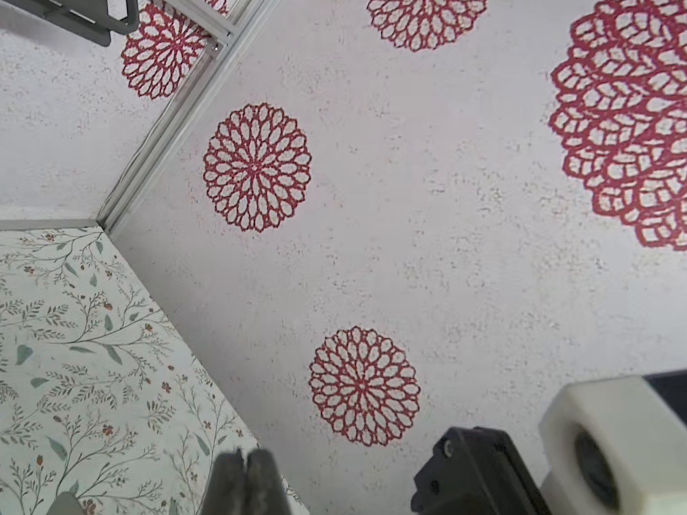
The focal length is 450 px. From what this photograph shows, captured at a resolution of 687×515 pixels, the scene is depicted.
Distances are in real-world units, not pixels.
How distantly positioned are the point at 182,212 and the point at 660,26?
72.0cm

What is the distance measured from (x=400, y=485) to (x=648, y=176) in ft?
1.681

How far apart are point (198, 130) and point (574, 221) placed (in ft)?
1.947

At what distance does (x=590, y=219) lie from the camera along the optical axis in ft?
2.135

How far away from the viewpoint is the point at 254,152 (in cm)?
76.3

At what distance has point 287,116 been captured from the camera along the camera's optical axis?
742 millimetres

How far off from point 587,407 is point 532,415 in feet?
1.970

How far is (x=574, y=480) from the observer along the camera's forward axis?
0.149 m

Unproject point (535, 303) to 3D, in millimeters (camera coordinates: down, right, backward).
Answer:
(52, 242, -676)

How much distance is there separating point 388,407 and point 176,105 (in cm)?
58.9

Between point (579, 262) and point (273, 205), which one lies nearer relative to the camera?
point (579, 262)

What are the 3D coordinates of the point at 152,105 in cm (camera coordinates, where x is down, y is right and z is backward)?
(-25.0, -33.4, -72.5)

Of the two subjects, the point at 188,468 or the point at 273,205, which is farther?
the point at 273,205

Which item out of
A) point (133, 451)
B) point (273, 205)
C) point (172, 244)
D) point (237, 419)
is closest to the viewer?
point (133, 451)

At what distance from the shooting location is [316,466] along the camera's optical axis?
781 mm

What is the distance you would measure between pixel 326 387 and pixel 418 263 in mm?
241

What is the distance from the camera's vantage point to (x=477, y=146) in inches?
26.58

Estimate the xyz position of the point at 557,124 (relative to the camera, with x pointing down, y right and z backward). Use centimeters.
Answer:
(-16.4, 26.6, -64.8)

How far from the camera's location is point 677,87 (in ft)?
2.011

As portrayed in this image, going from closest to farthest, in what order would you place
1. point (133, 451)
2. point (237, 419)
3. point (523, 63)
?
1. point (133, 451)
2. point (523, 63)
3. point (237, 419)

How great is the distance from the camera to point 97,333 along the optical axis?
60.3 cm

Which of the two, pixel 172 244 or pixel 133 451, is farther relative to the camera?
pixel 172 244

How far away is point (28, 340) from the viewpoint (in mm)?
507
